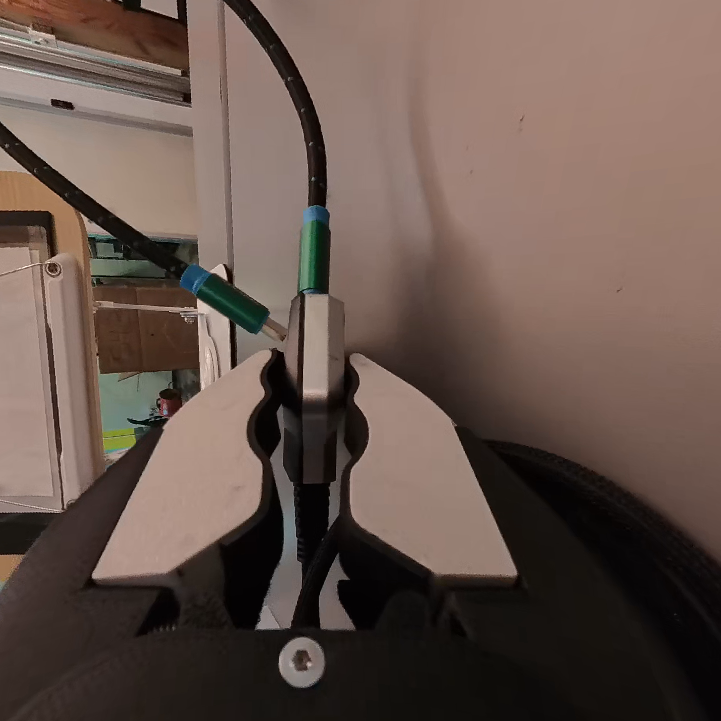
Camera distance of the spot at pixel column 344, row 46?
The spot at pixel column 344, row 46 sits about 185 mm away.

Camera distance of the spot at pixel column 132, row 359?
The spot at pixel column 132, row 359 sits about 2380 mm away.

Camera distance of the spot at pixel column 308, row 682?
The spot at pixel column 308, row 682 sits about 46 mm away.

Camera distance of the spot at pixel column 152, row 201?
The spot at pixel column 152, row 201 sits about 3541 mm away.

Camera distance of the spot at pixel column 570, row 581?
The spot at pixel column 570, row 581 sits about 65 mm away.

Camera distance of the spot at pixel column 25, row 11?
The spot at pixel column 25, row 11 sits about 1991 mm away.

